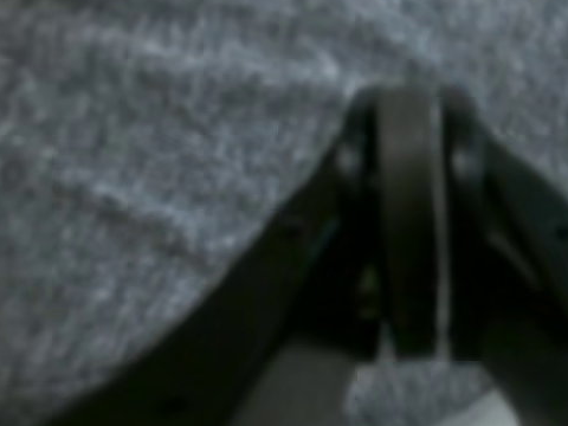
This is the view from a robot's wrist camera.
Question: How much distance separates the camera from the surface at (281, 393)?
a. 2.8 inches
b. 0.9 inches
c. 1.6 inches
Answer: a

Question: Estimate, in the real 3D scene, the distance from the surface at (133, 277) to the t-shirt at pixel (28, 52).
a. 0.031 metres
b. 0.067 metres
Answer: b

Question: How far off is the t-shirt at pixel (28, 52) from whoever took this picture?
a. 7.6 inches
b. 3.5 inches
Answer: a

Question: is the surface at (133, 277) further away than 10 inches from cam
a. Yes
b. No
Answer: b

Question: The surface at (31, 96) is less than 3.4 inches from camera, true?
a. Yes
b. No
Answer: b

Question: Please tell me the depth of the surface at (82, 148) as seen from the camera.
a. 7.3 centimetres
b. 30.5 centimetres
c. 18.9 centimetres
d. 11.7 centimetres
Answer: c

